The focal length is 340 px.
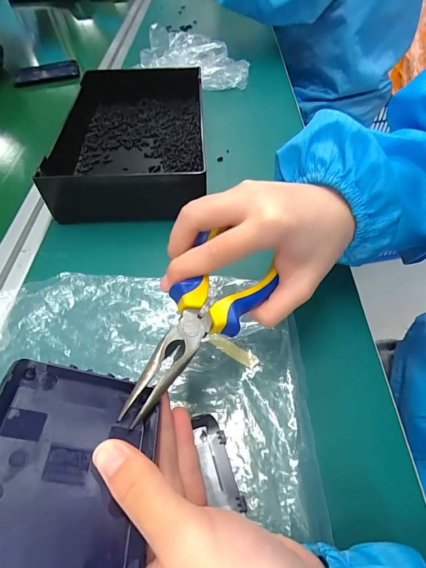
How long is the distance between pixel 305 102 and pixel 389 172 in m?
0.633

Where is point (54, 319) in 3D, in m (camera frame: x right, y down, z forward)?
(-0.131, 0.030, 0.281)

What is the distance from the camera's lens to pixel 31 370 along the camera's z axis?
0.158 meters

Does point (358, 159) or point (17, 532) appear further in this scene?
point (358, 159)

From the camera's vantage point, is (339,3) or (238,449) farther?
(339,3)

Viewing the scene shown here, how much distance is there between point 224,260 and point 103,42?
1640mm

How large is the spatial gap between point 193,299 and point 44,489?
11.1 cm

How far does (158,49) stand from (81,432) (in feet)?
2.198

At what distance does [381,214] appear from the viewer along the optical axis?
227 millimetres

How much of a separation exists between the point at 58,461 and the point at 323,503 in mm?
156

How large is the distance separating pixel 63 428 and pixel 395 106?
14.09 inches

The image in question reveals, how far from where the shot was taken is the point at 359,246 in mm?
239

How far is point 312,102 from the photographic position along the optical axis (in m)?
0.740

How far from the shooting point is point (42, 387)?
0.157 meters

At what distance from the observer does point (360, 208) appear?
0.223 m

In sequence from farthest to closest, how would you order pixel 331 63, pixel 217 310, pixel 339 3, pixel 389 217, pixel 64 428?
pixel 331 63 > pixel 339 3 > pixel 389 217 > pixel 217 310 > pixel 64 428

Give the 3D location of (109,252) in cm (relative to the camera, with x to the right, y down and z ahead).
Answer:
(-10.5, -3.2, 34.4)

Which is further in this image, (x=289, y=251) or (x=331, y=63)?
(x=331, y=63)

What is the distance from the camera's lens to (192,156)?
0.389 m

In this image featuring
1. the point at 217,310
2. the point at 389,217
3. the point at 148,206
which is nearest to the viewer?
the point at 217,310

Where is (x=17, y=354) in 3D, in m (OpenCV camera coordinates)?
(-0.150, 0.054, 0.260)

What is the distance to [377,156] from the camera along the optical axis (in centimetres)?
21.5

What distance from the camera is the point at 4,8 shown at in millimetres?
1121
